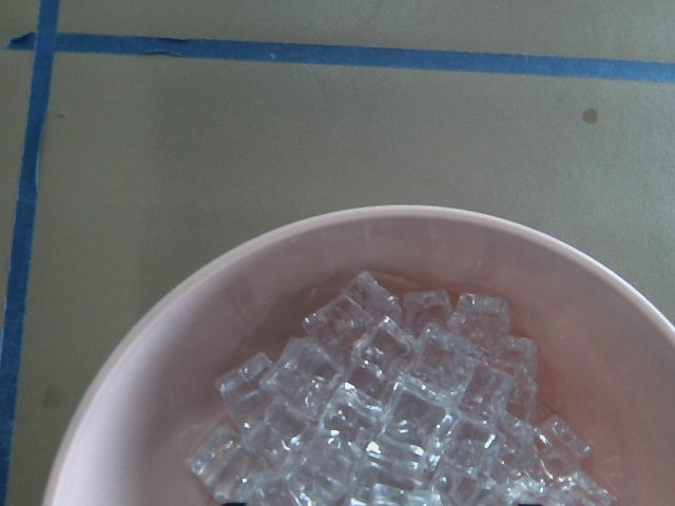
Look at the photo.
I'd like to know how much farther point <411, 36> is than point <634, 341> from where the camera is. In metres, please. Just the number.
0.100
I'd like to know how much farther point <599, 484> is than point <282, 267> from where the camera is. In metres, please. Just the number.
0.034
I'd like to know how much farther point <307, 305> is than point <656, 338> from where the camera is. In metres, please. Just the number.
0.053
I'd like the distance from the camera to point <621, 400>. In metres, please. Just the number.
0.169
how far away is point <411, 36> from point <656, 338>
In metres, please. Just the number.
0.182
